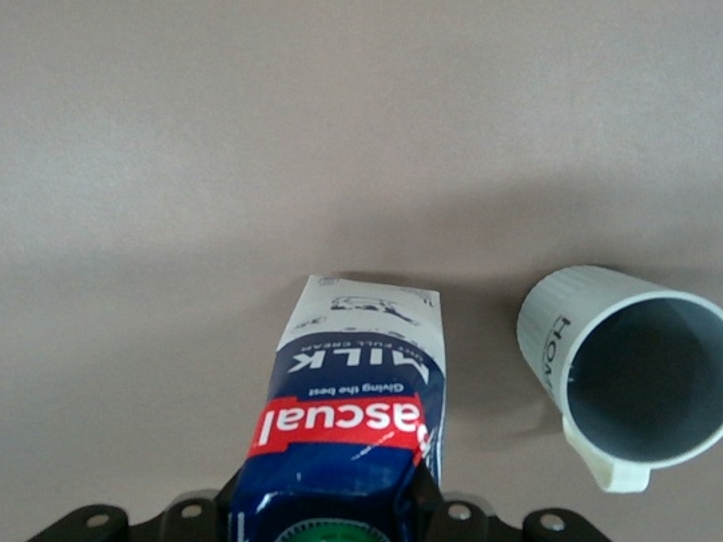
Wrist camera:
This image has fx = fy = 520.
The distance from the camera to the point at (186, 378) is 33.5 cm.
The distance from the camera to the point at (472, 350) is 32.0 cm.
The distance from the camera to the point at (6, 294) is 33.5 cm.
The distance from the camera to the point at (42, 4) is 30.6 cm.
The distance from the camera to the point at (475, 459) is 33.1 cm.
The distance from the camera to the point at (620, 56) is 28.9 cm.
